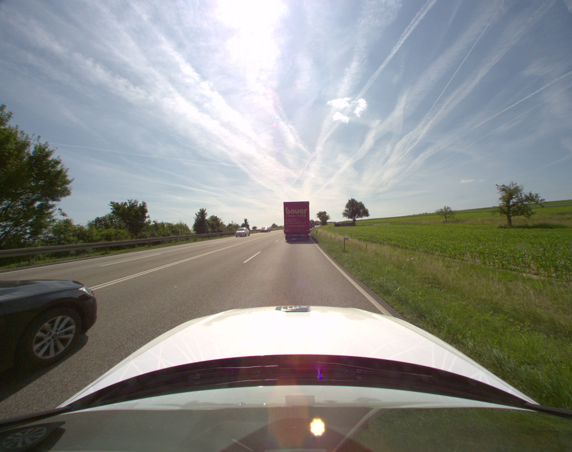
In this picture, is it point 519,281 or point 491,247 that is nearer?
point 519,281

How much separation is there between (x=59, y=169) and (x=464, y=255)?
2582 centimetres

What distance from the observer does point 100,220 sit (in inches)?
703

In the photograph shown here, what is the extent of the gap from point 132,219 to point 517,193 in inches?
1869

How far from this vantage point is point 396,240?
22.4 m

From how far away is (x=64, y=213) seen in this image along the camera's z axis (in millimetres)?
14864

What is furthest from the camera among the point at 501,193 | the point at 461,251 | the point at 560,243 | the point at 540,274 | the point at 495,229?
the point at 501,193

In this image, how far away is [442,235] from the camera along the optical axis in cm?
2425

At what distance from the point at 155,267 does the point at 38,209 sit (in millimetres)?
11163

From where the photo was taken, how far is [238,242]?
71.2 ft

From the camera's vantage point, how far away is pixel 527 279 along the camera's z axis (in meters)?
7.49

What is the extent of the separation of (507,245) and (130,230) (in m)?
31.3

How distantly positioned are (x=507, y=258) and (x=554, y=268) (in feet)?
12.9

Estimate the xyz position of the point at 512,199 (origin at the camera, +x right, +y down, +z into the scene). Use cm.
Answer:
(3138, -349, 3023)

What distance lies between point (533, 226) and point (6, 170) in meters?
49.7

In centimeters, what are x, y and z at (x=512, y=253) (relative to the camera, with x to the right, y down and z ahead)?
(1246, 159, 1198)

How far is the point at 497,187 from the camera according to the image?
32.2 m

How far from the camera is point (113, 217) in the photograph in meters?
19.1

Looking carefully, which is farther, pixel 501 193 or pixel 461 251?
pixel 501 193

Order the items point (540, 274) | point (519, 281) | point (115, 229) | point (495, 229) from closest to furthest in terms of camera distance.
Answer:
point (519, 281)
point (540, 274)
point (115, 229)
point (495, 229)

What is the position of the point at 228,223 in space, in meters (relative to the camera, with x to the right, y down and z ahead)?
(-13.70, -0.19, 47.92)

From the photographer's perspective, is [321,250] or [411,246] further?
[411,246]

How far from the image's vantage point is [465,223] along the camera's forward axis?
140ft
